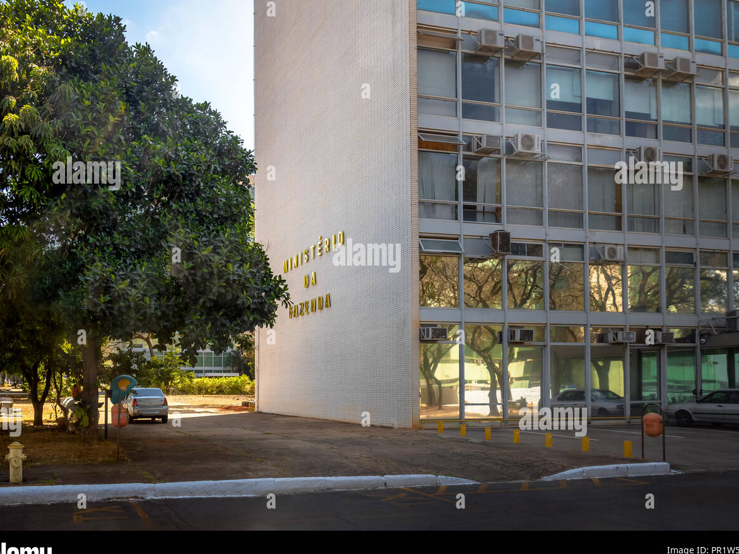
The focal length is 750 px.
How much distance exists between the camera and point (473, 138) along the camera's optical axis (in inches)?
968

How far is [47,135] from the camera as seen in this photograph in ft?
44.4

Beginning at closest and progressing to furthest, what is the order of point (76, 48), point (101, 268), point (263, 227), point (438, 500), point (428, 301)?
point (438, 500) < point (101, 268) < point (76, 48) < point (428, 301) < point (263, 227)

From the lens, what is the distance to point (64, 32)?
54.8 feet

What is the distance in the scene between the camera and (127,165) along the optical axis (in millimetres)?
14796

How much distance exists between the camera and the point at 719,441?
19.8 meters

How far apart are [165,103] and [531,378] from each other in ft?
48.6

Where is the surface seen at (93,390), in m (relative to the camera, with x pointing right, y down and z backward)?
(-6.93, 2.85, -18.87)

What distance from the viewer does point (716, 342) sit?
26913 millimetres

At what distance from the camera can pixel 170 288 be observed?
47.0ft

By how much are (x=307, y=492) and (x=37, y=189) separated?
7.87 meters

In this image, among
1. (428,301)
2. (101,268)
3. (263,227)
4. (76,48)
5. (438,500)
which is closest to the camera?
(438,500)

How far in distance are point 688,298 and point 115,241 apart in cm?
2095

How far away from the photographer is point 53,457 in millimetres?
14658

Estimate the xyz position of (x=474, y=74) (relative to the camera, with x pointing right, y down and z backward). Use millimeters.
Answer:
(3510, -6798, -25308)

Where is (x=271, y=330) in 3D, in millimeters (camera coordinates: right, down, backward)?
(-5073, 2800, -38984)

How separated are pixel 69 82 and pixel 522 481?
38.1 ft

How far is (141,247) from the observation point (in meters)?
15.1

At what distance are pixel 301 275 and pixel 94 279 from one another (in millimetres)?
21446

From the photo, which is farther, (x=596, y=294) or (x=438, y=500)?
(x=596, y=294)

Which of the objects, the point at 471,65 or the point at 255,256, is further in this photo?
the point at 471,65

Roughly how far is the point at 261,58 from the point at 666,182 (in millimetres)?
24246
